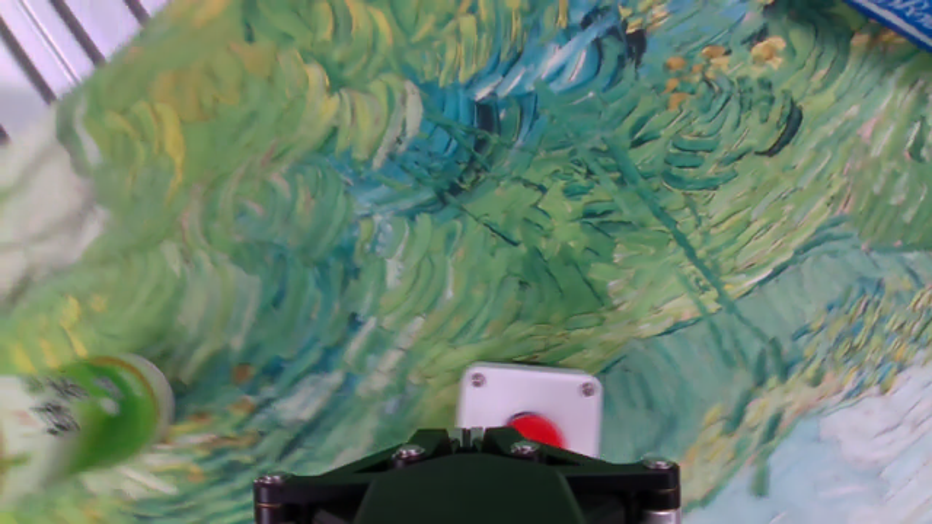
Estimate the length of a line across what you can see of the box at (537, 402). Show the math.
True size ≈ 7.4 cm
Edge pixels: (461, 385), (600, 417)
Size in pixels = √((600 - 461)² + (417 - 385)²) = 143 px
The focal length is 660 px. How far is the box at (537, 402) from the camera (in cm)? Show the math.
Distance from the camera = focal length · true size / size in pixels = 660 · 7.4 / 143 = 34.2 cm
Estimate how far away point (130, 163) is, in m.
0.425
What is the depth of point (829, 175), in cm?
41.7
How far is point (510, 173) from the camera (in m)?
0.421
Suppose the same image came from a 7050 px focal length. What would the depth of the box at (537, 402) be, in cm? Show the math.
Distance from the camera = focal length · true size / size in pixels = 7050 · 7.4 / 143 = 364.8 cm
